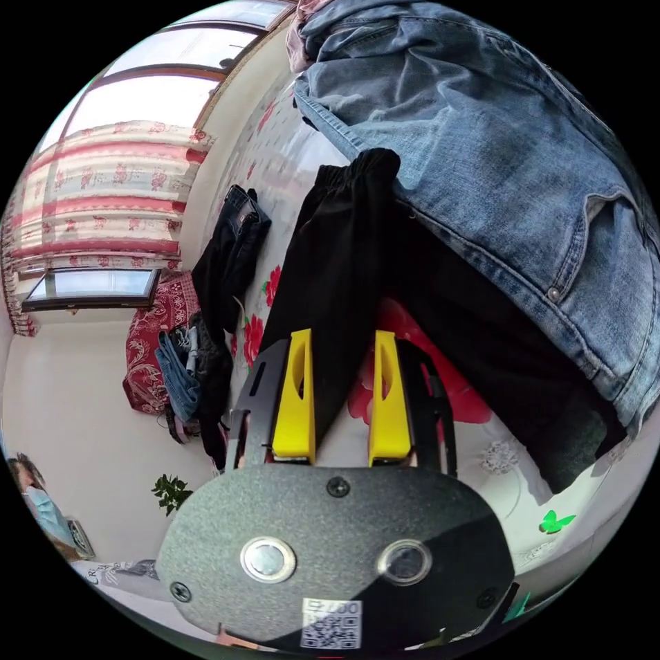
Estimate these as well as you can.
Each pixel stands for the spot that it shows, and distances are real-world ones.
Can you measure the spot at <396, 483> to the spot at <225, 324>? Roughly is fine. Spell it out. six hundred nine millimetres
Compare the depth of the spot at <161, 393> and the spot at <187, 447>; which is closer to the camera? the spot at <161, 393>
what is distance of the spot at <165, 423> to the camera
Roughly is fine. Spell it out. one thousand seventy millimetres
what is the distance from camera to the spot at <194, 217> minus the distance to the spot at <396, 483>
Roughly is fine. Spell it out. one thousand one hundred eighteen millimetres
